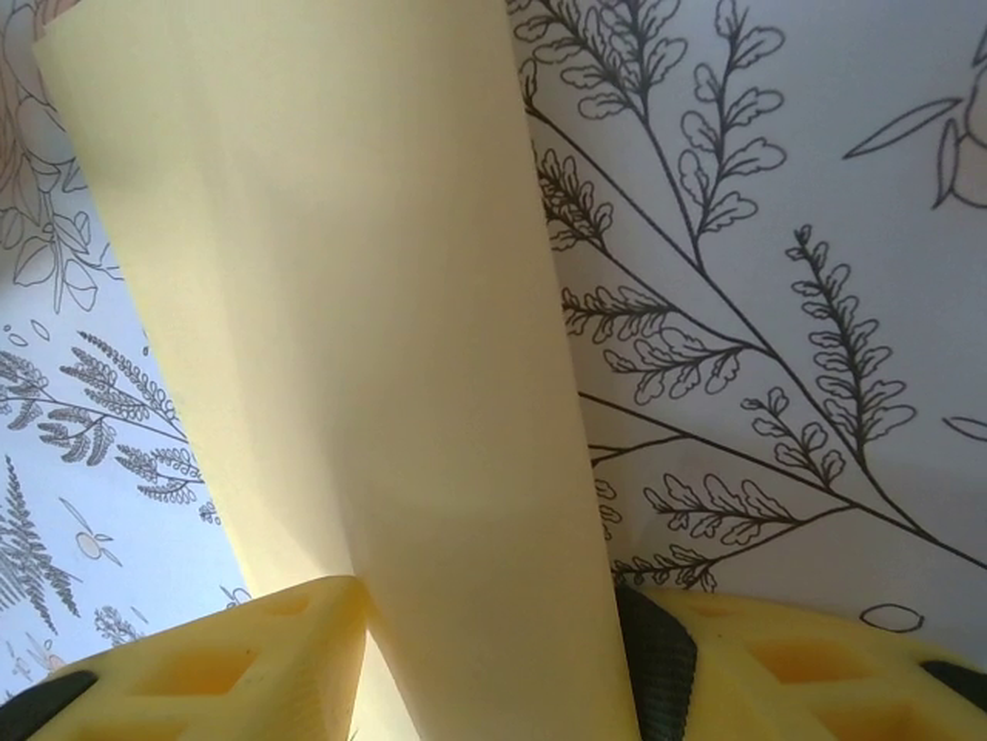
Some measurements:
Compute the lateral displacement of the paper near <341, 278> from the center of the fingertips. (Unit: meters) Roughly 0.022 meters left.
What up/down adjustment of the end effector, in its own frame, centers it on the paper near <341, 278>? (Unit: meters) It's 0.049 meters up.
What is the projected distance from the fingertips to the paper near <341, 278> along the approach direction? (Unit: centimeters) 0.8 centimeters ahead.
